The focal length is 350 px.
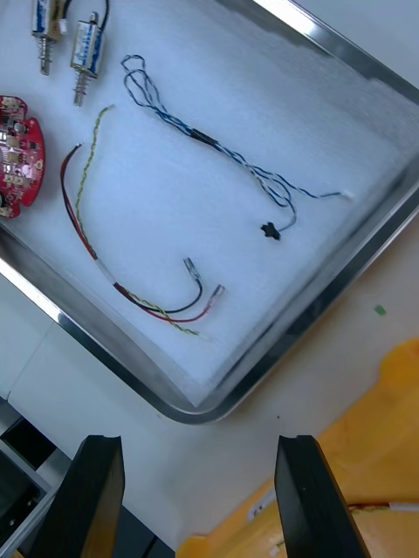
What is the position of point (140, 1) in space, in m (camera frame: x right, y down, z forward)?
(-0.043, -0.192, 0.235)

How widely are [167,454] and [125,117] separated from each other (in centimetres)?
27.5

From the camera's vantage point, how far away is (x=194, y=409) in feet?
0.822

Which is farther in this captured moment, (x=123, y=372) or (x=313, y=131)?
(x=123, y=372)

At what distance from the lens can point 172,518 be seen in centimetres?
30.6

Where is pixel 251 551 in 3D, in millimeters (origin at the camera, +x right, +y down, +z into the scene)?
(32, 174, 217)

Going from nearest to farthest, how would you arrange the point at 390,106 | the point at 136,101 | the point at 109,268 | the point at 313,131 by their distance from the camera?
1. the point at 390,106
2. the point at 313,131
3. the point at 136,101
4. the point at 109,268

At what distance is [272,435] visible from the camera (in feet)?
0.885

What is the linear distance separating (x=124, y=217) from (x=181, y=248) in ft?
0.165

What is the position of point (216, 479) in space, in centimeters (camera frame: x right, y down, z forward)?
(1.2, 17.0, 28.9)

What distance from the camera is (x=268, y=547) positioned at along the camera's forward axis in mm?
214

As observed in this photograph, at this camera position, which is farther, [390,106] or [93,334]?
[93,334]

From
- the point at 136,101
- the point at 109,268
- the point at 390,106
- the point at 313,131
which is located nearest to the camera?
the point at 390,106

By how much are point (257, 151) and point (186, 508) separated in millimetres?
302

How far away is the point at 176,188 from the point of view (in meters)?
0.249

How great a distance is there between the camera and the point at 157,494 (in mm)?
306

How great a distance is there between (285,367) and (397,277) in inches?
3.94

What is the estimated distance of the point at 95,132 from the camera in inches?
10.12

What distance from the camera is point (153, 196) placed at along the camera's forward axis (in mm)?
254

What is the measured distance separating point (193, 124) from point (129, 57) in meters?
0.067

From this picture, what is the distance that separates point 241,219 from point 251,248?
2.1cm

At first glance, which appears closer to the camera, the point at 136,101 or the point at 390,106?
the point at 390,106

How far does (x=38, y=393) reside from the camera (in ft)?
1.045
